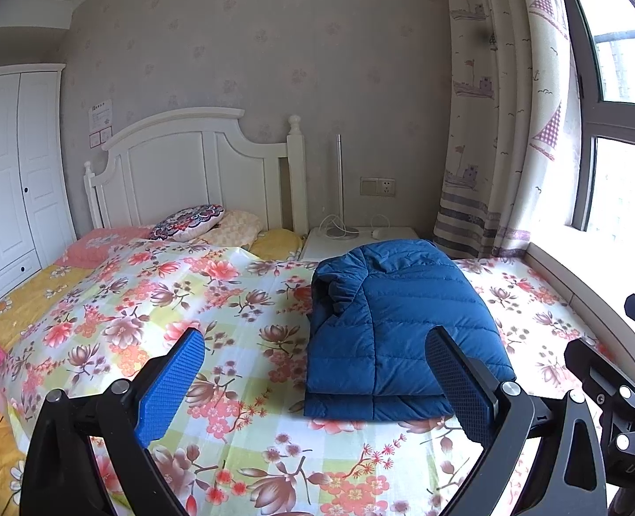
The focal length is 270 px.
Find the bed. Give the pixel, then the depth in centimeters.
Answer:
(205, 317), 46.8 centimeters

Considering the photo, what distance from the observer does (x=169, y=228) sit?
102.0 centimetres

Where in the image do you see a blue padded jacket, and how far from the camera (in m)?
(403, 331), 0.277 m

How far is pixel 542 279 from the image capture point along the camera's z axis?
509 millimetres

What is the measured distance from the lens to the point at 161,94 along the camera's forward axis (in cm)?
112.3

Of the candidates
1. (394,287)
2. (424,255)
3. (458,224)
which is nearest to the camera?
(394,287)

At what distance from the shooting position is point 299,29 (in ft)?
3.121

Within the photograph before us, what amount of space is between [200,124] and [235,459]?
4.535 ft

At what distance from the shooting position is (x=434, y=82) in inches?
39.25

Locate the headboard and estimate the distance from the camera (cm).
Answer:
[187, 172], 126.3 cm

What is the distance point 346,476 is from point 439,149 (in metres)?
1.316

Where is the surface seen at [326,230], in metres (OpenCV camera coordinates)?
(0.043, -0.131, 1.298)

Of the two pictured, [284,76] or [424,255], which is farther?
[284,76]

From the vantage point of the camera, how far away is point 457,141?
89.0cm

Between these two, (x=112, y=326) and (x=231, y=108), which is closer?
(x=112, y=326)

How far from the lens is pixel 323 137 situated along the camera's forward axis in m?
1.180

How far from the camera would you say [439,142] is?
112.4 centimetres

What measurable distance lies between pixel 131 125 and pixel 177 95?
35.1cm

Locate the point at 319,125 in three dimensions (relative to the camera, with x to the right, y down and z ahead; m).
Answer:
(0.011, -0.617, 1.156)

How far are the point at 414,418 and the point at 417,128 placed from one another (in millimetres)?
1220
